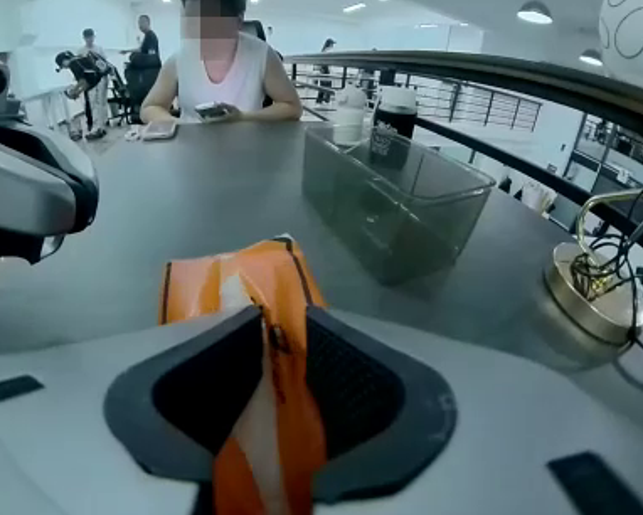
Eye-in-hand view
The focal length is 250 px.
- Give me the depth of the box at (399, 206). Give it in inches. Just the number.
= 7.8
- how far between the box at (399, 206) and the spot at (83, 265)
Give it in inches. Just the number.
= 12.2
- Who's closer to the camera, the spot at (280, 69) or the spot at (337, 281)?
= spot at (337, 281)
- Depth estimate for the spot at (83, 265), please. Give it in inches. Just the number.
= 7.9
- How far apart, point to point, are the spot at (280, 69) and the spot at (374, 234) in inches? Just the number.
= 31.9
